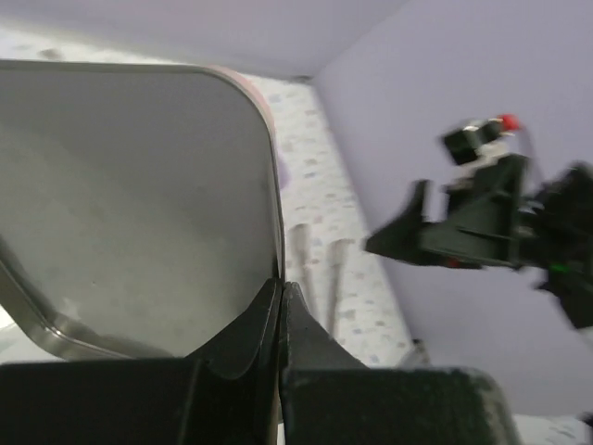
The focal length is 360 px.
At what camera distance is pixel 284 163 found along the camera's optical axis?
0.791m

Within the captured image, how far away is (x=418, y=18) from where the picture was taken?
0.737 meters

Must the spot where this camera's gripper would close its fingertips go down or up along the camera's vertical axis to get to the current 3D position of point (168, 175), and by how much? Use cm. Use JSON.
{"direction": "up", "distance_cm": 4.3}

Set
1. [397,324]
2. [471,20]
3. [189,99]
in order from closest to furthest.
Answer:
[189,99] < [471,20] < [397,324]

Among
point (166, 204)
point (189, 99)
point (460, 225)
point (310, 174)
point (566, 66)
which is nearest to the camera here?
point (189, 99)

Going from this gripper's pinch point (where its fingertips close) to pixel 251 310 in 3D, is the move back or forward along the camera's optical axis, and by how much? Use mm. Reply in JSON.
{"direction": "back", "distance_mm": 44}

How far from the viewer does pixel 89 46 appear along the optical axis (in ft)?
1.734

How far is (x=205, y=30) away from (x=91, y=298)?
0.546 metres

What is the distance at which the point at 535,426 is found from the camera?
0.498m

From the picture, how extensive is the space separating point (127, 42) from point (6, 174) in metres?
0.498

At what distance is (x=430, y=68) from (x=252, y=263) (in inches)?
29.53

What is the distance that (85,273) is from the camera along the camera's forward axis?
0.611ft

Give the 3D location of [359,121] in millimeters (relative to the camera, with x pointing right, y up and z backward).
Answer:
(137, 247, -862)

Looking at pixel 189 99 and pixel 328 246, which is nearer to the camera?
pixel 189 99

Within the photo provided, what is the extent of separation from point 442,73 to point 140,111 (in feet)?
2.487

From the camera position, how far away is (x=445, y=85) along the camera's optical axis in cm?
74.0

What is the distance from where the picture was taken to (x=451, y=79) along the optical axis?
0.731m

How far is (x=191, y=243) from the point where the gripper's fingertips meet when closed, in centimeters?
4.3

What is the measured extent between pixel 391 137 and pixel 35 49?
2.173ft

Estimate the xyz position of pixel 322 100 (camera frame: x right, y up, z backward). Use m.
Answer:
(0.051, 0.312, -0.903)

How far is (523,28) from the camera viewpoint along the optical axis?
64.4cm

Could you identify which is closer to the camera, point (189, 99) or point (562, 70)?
point (189, 99)

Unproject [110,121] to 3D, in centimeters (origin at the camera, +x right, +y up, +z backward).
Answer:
(-6.7, 3.6, -12.5)

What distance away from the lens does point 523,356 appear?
0.773 metres

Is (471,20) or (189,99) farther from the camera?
(471,20)

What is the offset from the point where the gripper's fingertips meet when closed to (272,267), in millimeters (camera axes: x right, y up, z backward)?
(-4, 8, 5)

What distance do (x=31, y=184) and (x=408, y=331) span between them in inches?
35.87
